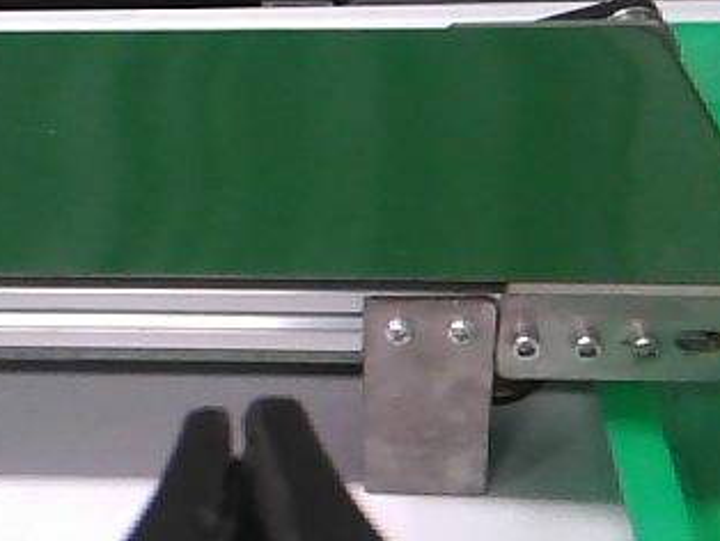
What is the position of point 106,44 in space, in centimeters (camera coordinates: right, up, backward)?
(-9.0, 8.0, -39.2)

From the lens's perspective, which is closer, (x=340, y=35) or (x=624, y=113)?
(x=624, y=113)

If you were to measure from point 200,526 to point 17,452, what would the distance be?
26.1 cm

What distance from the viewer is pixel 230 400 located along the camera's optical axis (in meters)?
0.355

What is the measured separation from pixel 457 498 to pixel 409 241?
0.076 meters

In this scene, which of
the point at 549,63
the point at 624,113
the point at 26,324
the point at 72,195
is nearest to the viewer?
the point at 26,324

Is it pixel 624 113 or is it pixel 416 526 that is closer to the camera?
pixel 416 526

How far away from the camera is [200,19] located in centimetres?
57.4

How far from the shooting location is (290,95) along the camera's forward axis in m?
0.365

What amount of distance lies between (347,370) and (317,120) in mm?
80

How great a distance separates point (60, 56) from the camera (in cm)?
38.5

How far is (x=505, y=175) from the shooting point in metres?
0.328

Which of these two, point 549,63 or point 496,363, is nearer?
point 496,363

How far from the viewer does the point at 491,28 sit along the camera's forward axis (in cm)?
40.4

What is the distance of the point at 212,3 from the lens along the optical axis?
592 millimetres

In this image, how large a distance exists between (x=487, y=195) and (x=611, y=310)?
52mm

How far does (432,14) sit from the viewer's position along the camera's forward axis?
577mm

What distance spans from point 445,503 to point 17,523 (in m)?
0.118

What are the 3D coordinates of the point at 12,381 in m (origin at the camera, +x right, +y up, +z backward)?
(-0.111, -0.036, -0.355)

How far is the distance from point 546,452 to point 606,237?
0.235 ft

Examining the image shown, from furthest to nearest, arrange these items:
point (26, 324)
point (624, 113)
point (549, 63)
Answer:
point (549, 63) → point (624, 113) → point (26, 324)

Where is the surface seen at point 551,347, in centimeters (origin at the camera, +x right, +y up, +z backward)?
(4.7, -1.9, -29.0)

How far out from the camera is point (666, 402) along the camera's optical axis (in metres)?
0.352
